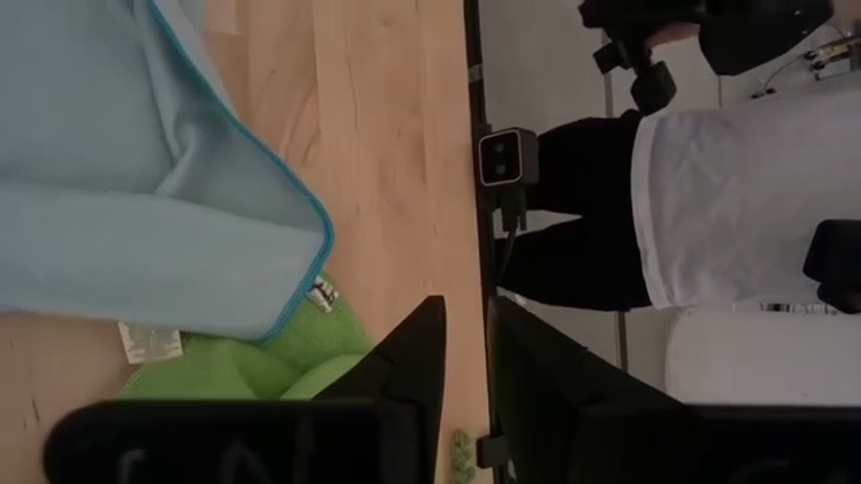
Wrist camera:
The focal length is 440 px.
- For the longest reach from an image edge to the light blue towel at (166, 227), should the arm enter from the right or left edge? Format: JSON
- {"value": "right"}
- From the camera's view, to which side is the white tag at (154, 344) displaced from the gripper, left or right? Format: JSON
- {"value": "left"}
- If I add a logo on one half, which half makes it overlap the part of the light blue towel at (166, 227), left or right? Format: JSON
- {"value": "left"}
